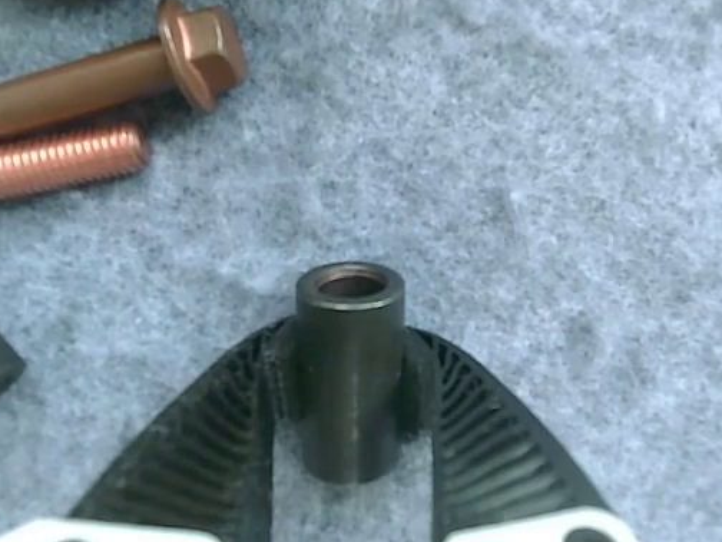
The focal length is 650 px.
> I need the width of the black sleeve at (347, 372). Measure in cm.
Close to 1.8cm.
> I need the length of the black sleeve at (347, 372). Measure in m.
About 0.037m, I think.
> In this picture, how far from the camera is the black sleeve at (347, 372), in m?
Roughly 0.105m from the viewpoint.
